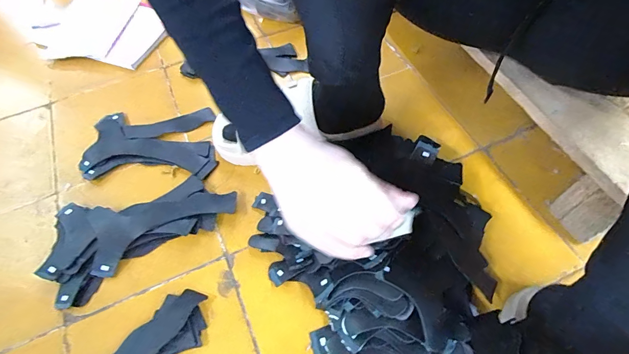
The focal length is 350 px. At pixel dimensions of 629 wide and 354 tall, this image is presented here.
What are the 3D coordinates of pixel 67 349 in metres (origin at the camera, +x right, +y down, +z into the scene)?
(-0.284, 0.198, 0.403)

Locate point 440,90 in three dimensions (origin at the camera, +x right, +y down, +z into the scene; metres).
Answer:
(0.226, -0.156, 0.630)

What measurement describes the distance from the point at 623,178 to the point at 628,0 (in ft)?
0.60

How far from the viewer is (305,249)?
413 millimetres

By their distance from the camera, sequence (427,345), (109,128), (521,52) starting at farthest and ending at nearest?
(109,128)
(521,52)
(427,345)

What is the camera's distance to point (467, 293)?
1.308 feet

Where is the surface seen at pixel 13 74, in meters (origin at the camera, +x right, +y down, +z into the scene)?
(-0.839, -0.285, 0.974)

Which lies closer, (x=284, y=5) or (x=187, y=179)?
(x=187, y=179)

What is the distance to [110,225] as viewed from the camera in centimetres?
46.3

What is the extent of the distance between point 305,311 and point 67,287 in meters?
0.29

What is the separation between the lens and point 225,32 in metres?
0.28

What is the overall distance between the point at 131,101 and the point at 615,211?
0.71m

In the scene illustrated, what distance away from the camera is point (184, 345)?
0.39 m

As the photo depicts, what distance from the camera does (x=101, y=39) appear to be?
2.171ft

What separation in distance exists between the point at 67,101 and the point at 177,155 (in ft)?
0.84

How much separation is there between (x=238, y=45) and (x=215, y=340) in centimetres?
31.9

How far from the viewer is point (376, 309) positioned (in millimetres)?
357

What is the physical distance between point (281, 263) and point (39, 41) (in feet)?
2.18

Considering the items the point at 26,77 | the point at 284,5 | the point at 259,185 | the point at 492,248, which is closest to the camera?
the point at 492,248

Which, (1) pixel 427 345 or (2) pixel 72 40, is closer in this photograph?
(1) pixel 427 345

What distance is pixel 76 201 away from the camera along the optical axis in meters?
0.51

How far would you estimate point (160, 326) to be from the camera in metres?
0.40
